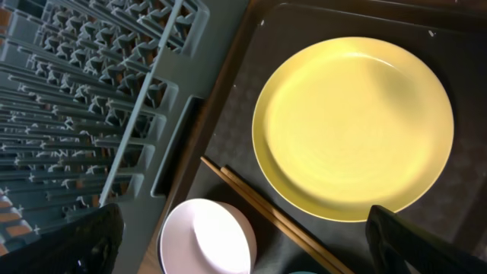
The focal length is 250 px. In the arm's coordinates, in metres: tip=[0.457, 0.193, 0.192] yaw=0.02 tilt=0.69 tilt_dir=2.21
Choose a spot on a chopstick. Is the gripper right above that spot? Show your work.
Chopstick: pixel (323, 257)
Where the gripper would land: (318, 187)
Error right in the picture ≈ 0.004 m
Error up in the picture ≈ -0.072 m
Picture right, in the arm's axes = (cos(yaw), sin(yaw)) = (cos(0.02), sin(0.02)) = (1.000, 0.020)
Picture up, in the arm's axes = (-sin(yaw), cos(yaw)) = (-0.020, 1.000)
Move = error right × picture right + error up × picture up = 0.004 × (1.000, 0.020) + (-0.072) × (-0.020, 1.000) = (0.005, -0.072) m
Goal = tip + move = (0.457, 0.193) + (0.005, -0.072) = (0.462, 0.121) m
Distance to move = √(0.005² + (-0.072)²) = 0.072 m
Lined up (within 0.02 m)? 0.072 ≥ 0.02, so no
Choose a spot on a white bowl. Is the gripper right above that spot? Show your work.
White bowl: pixel (207, 243)
Where the gripper would land: (318, 187)
Error right in the picture ≈ -0.142 m
Error up in the picture ≈ -0.079 m
Picture right, in the arm's axes = (cos(yaw), sin(yaw)) = (cos(0.02), sin(0.02)) = (1.000, 0.020)
Picture up, in the arm's axes = (-sin(yaw), cos(yaw)) = (-0.020, 1.000)
Move = error right × picture right + error up × picture up = -0.142 × (1.000, 0.020) + (-0.079) × (-0.020, 1.000) = (-0.140, -0.082) m
Goal = tip + move = (0.457, 0.193) + (-0.140, -0.082) = (0.317, 0.111) m
Distance to move = √((-0.140)² + (-0.082)²) = 0.162 m
Lined up (within 0.02 m)? 0.162 ≥ 0.02, so no
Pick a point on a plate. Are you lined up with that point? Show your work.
Plate: pixel (352, 122)
Where the gripper would land: (318, 187)
Error right in the picture ≈ 0.036 m
Error up in the picture ≈ 0.068 m
Picture right, in the arm's axes = (cos(yaw), sin(yaw)) = (cos(0.02), sin(0.02)) = (1.000, 0.020)
Picture up, in the arm's axes = (-sin(yaw), cos(yaw)) = (-0.020, 1.000)
Move = error right × picture right + error up × picture up = 0.036 × (1.000, 0.020) + 0.068 × (-0.020, 1.000) = (0.035, 0.069) m
Goal = tip + move = (0.457, 0.193) + (0.035, 0.069) = (0.492, 0.262) m
Distance to move = √(0.035² + 0.069²) = 0.077 m
Lined up (within 0.02 m)? 0.077 ≥ 0.02, so no
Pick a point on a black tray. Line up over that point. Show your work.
Black tray: pixel (442, 34)
Where the gripper would land: (318, 187)
Error right in the picture ≈ 0.119 m
Error up in the picture ≈ 0.150 m
Picture right, in the arm's axes = (cos(yaw), sin(yaw)) = (cos(0.02), sin(0.02)) = (1.000, 0.020)
Picture up, in the arm's axes = (-sin(yaw), cos(yaw)) = (-0.020, 1.000)
Move = error right × picture right + error up × picture up = 0.119 × (1.000, 0.020) + 0.150 × (-0.020, 1.000) = (0.116, 0.152) m
Goal = tip + move = (0.457, 0.193) + (0.116, 0.152) = (0.573, 0.345) m
Distance to move = √(0.116² + 0.152²) = 0.191 m
Lined up to begin with (within 0.02 m)? 0.191 ≥ 0.02, so no
